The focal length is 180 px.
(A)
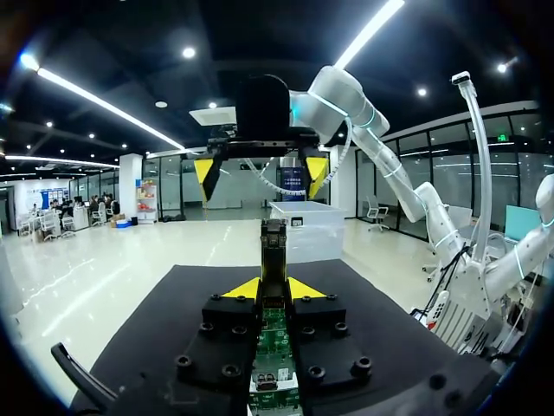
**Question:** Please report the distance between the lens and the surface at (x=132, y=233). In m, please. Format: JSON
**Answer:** {"estimate_m": 3.59}

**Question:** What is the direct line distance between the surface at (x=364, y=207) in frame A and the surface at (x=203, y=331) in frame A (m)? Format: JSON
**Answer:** {"estimate_m": 6.07}

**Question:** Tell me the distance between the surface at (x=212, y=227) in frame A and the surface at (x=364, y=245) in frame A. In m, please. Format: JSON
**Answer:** {"estimate_m": 3.73}

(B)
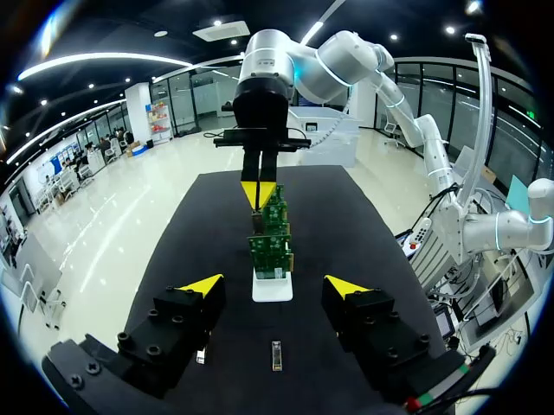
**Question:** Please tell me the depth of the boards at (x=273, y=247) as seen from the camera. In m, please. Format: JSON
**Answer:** {"estimate_m": 0.28}

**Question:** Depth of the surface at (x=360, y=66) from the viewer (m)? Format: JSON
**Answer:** {"estimate_m": 0.22}

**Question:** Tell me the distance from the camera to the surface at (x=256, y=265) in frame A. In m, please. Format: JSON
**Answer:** {"estimate_m": 2.46}

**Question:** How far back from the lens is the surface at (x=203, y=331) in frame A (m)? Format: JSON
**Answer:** {"estimate_m": 0.06}

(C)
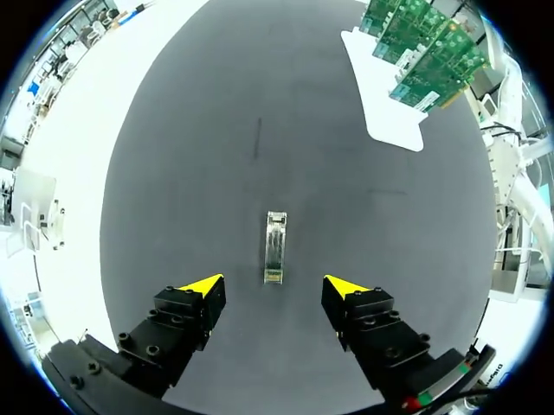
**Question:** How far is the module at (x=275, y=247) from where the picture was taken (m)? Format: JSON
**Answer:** {"estimate_m": 0.14}

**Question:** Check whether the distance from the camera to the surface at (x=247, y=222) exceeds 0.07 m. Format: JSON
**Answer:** {"estimate": true}

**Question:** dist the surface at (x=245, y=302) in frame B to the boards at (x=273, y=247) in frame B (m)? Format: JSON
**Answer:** {"estimate_m": 0.15}

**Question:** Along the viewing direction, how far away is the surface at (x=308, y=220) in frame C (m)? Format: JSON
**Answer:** {"estimate_m": 0.15}

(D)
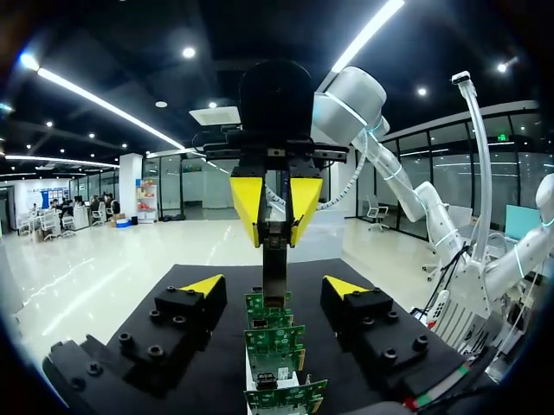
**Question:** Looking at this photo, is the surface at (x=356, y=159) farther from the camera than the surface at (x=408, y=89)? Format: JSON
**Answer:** {"estimate": true}

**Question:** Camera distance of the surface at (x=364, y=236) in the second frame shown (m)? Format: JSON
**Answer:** {"estimate_m": 0.46}

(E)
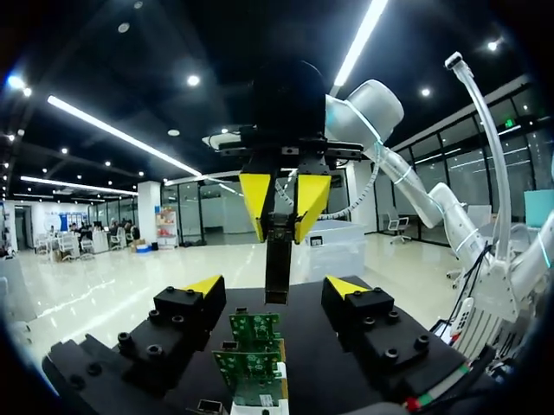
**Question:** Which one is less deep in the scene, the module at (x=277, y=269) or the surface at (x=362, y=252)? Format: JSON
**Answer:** {"estimate": "module at (x=277, y=269)"}

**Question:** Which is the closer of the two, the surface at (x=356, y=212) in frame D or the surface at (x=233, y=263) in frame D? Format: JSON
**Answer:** {"estimate": "surface at (x=233, y=263) in frame D"}

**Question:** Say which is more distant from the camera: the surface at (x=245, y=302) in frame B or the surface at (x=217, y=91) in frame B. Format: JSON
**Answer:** {"estimate": "surface at (x=217, y=91) in frame B"}

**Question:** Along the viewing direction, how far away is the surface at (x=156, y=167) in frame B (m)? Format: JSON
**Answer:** {"estimate_m": 3.13}

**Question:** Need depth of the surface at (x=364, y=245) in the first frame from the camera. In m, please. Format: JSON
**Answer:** {"estimate_m": 3.27}

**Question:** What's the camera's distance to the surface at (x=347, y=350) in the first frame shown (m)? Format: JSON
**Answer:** {"estimate_m": 0.05}

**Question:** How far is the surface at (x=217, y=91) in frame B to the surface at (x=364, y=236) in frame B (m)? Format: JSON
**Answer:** {"estimate_m": 5.85}

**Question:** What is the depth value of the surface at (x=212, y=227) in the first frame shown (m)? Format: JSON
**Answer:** {"estimate_m": 4.65}

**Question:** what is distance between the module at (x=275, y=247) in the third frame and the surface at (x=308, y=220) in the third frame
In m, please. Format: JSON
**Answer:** {"estimate_m": 0.03}

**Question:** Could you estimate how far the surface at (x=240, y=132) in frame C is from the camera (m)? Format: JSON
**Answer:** {"estimate_m": 0.15}

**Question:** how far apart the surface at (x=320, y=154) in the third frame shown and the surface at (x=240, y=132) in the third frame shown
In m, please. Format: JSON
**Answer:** {"estimate_m": 0.08}

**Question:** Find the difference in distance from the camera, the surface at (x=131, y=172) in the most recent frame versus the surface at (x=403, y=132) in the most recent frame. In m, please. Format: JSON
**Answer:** {"estimate_m": 0.90}

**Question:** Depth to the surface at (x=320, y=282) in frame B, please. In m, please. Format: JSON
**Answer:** {"estimate_m": 0.36}

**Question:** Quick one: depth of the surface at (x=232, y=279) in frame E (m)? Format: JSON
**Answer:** {"estimate_m": 2.70}

